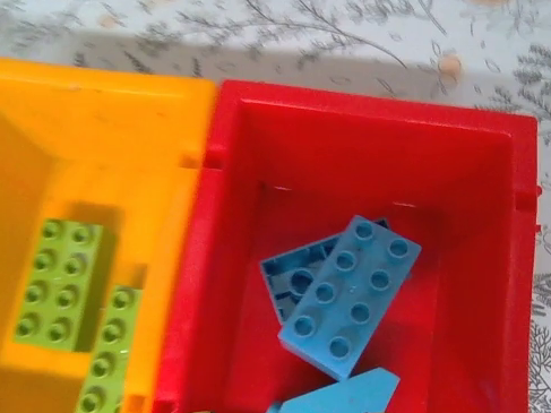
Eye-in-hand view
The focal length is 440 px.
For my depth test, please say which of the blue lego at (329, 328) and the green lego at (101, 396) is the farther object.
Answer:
The green lego
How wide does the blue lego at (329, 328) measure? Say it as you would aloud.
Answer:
Three centimetres
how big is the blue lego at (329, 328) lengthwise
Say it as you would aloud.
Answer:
Six centimetres
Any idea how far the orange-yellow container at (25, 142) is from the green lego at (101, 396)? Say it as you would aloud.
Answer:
Thirteen centimetres
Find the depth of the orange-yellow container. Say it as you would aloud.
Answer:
Twenty-two centimetres
